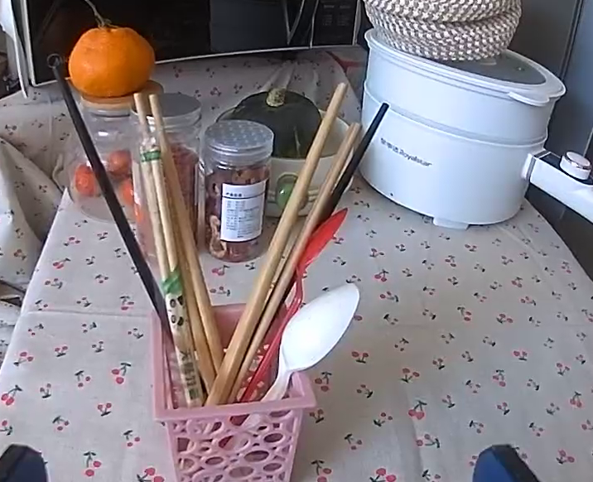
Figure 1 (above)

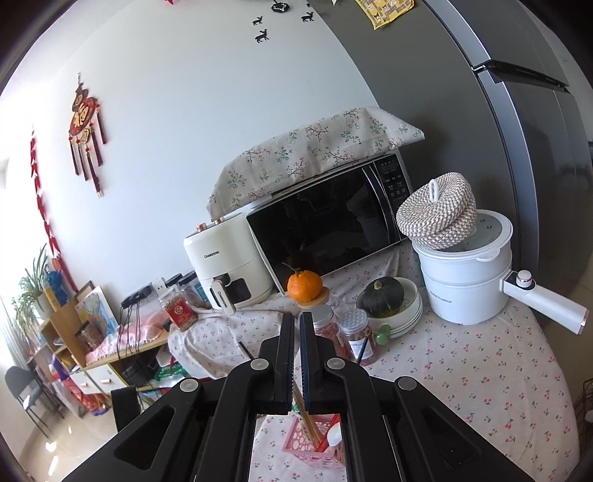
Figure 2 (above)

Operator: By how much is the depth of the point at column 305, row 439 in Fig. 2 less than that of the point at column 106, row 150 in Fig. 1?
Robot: 7.6 inches
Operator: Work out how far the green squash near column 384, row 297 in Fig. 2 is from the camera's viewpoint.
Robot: about 18.3 inches
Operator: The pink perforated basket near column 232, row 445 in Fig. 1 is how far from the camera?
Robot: about 9.6 inches
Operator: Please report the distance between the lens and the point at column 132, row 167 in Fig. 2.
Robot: about 31.2 inches
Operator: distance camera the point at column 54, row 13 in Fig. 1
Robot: about 18.4 inches
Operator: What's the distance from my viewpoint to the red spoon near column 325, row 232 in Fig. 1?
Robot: about 10.1 inches
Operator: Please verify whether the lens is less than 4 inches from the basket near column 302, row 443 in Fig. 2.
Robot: no
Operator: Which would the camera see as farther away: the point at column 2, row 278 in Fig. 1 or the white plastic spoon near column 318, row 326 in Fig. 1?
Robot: the point at column 2, row 278 in Fig. 1
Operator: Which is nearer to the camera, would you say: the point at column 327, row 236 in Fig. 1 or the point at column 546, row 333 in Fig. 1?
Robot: the point at column 327, row 236 in Fig. 1
